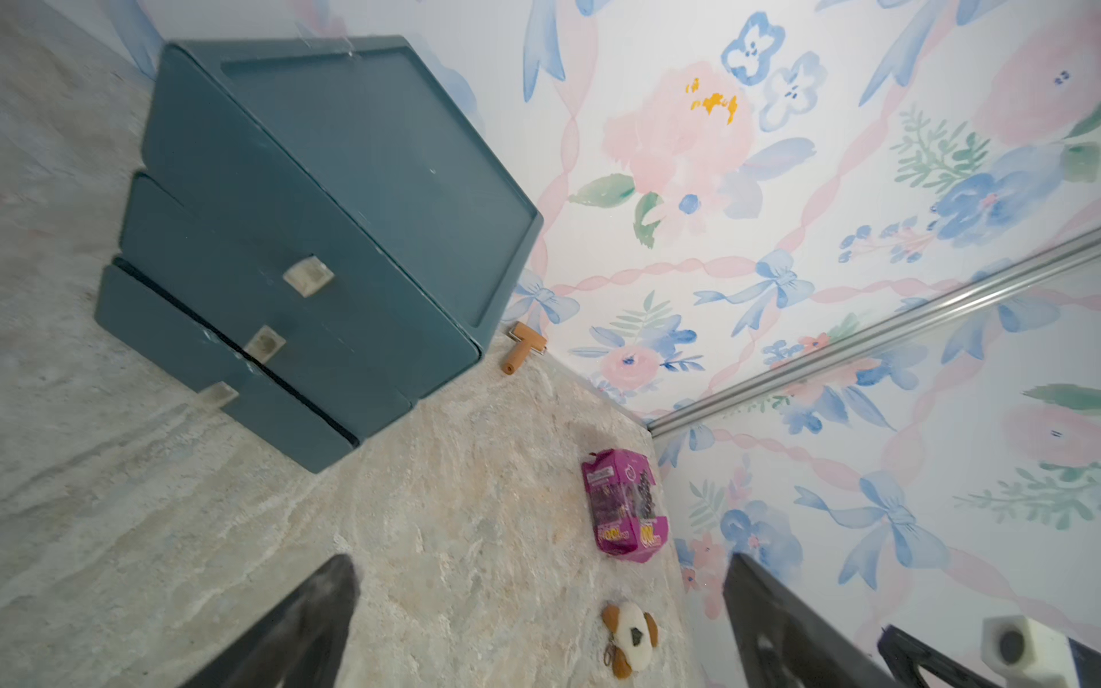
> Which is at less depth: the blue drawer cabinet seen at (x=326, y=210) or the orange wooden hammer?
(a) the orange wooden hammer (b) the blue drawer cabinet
b
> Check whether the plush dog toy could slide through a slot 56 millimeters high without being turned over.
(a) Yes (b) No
a
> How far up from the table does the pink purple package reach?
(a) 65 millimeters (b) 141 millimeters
a
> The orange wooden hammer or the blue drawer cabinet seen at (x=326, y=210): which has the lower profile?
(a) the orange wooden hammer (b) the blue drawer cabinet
a
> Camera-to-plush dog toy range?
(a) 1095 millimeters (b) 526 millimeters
b
